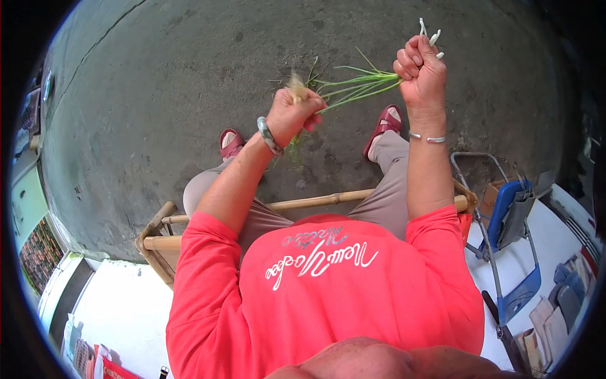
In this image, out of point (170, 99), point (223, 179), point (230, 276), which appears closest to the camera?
point (230, 276)

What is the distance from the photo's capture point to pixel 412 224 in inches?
12.39

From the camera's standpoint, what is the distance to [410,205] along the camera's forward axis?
1.040 ft

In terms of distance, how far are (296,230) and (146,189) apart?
97.5 centimetres

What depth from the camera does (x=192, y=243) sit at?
251 millimetres

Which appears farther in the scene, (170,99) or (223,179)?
(170,99)

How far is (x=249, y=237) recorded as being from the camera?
38.0 centimetres

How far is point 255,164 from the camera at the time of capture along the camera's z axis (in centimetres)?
28.7

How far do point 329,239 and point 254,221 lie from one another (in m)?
0.197

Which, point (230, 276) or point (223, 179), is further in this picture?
point (223, 179)

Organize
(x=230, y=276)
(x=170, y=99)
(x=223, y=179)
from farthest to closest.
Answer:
(x=170, y=99)
(x=223, y=179)
(x=230, y=276)

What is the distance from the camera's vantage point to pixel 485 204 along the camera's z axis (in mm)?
915

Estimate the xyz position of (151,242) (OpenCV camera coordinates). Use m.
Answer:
(-0.604, 0.185, 0.533)

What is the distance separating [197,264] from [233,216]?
0.324ft

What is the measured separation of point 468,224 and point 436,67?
628 millimetres

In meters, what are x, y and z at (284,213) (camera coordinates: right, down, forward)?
(-0.124, 0.090, 0.881)

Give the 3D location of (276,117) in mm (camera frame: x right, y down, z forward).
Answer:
(-51, -112, 268)

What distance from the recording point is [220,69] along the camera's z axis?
22.06 inches

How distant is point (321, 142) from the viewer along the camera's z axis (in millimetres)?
727

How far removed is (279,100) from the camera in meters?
0.272

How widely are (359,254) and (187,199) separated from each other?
0.331m

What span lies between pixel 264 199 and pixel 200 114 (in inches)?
17.93
